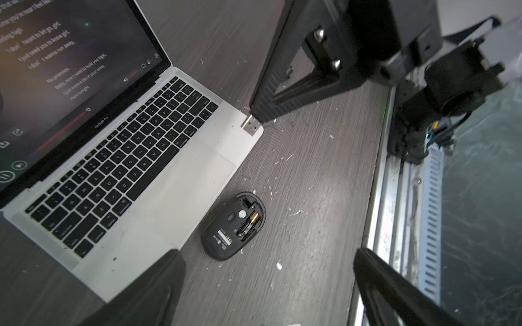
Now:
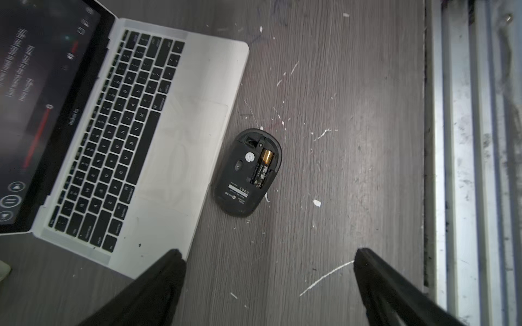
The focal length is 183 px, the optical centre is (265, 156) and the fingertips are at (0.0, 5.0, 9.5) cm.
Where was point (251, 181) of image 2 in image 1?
[236, 233]
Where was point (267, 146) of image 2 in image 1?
[257, 210]
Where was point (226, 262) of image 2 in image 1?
[189, 299]
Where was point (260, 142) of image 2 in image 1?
[253, 205]
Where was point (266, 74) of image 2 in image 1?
[269, 153]
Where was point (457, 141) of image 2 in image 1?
[380, 250]
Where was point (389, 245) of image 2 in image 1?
[322, 318]
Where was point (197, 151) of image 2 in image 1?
[199, 191]
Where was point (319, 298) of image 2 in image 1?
out of view
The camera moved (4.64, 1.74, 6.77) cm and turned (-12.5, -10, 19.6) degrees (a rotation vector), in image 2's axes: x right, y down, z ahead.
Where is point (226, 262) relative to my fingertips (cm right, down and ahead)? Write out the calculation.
Same point in image 1: (189, 299)
Lens distortion: small, but non-square pixels can throw off triangulation
Depth by eye ≈ 21.4 cm
Right of the camera ≈ -4.6 cm
Down from the camera ≈ 11.7 cm
From the fingertips = (right, down, depth) - fingertips = (-4.6, 11.7, 21.4) - (0.0, 5.0, 9.5) = (-4.6, 6.7, 11.9) cm
If I closed now, would that point be between the fingertips? no
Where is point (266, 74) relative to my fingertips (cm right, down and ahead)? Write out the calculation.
Same point in image 1: (269, 153)
Lens distortion: small, but non-square pixels can throw off triangulation
Depth by eye ≈ 24.4 cm
Right of the camera ≈ 0.0 cm
Down from the camera ≈ -10.3 cm
From the fingertips = (right, down, depth) - fingertips = (0.0, -10.3, 24.4) - (0.0, 5.0, 9.5) = (0.0, -15.3, 14.9) cm
If I closed now, would that point be between the fingertips? no
